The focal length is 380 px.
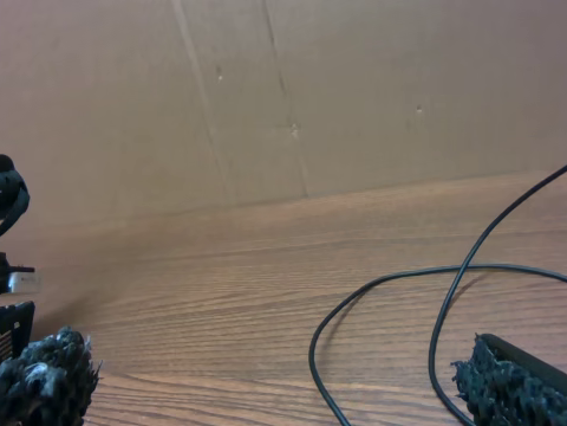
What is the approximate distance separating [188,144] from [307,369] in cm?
45.9

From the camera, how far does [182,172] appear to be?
0.693 m

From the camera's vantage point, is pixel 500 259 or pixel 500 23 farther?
pixel 500 23

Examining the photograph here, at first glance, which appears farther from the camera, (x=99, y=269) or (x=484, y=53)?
(x=99, y=269)

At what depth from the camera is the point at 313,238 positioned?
0.535 m

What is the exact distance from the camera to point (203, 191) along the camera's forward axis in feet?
2.299

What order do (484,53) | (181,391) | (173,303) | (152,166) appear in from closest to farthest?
(181,391)
(173,303)
(484,53)
(152,166)

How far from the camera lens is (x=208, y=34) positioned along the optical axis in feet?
1.888

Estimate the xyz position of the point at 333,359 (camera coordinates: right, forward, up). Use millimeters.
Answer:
(44, 336, -128)

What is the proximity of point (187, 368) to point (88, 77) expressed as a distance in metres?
0.535

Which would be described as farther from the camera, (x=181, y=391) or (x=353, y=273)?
(x=353, y=273)

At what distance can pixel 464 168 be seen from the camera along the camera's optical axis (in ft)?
1.900

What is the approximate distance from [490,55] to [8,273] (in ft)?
2.108

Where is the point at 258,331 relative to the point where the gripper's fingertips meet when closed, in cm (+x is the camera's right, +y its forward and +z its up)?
(-2.6, 29.5, -8.6)

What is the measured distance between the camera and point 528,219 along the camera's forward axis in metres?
0.450

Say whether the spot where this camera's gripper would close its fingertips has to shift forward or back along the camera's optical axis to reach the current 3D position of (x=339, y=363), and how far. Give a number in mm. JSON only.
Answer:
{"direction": "forward", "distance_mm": 234}

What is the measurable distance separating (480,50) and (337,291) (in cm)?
37.5

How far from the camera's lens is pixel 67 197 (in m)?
0.783

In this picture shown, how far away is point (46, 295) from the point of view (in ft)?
1.876

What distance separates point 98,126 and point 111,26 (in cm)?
17.4

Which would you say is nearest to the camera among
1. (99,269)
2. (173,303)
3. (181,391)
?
(181,391)

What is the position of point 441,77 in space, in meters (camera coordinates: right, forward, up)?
(0.220, 0.530, 0.189)

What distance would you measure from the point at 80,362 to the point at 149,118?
2.070 feet

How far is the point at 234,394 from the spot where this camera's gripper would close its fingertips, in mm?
263

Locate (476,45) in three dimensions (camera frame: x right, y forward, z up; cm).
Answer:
(25.7, 50.3, 22.2)

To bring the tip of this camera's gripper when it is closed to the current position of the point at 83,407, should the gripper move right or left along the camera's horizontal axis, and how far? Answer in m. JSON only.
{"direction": "left", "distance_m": 0.049}

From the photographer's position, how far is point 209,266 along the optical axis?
53.1 centimetres
